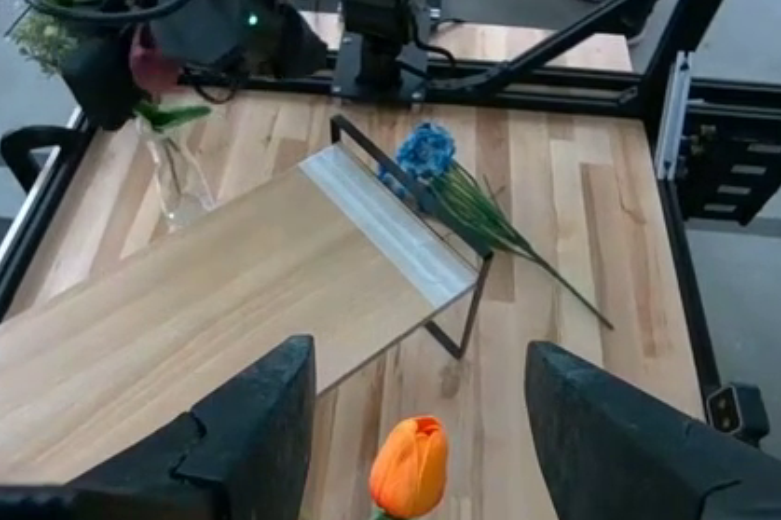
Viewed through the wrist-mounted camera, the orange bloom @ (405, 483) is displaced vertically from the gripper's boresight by 0.120 m down.
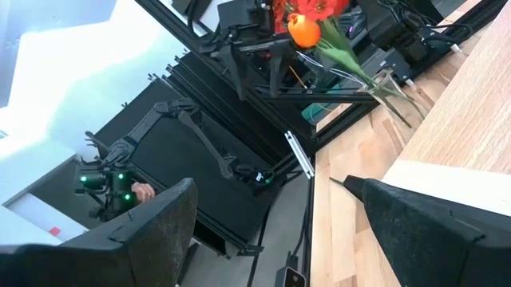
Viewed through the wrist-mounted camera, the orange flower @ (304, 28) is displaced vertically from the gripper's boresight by 0.079 m up.
